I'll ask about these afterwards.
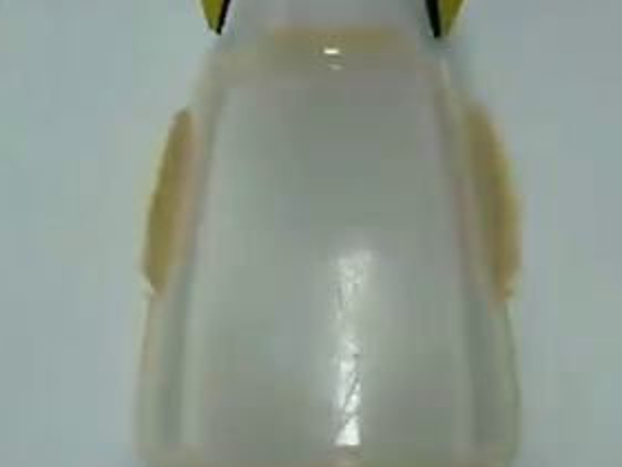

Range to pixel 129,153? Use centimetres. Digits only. 18.5
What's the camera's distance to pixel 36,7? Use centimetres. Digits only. 27.2
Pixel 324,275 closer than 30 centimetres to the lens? yes
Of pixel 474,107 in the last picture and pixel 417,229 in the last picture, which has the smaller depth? pixel 417,229 in the last picture
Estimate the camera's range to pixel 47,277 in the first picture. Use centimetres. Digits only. 15.9
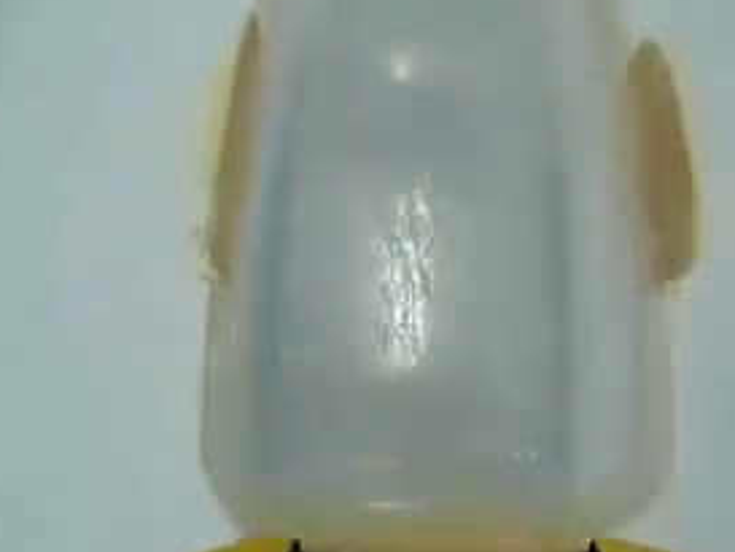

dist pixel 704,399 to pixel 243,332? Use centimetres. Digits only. 17.1
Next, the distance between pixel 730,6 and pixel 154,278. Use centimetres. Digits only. 29.9
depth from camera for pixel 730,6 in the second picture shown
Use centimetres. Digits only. 22.7
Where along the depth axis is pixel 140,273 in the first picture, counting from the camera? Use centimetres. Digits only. 15.7
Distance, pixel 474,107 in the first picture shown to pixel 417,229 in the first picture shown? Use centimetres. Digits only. 6.8
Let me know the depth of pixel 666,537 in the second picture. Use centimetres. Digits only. 17.3
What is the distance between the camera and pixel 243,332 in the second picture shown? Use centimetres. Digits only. 19.1
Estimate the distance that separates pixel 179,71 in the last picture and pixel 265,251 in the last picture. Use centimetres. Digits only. 9.5
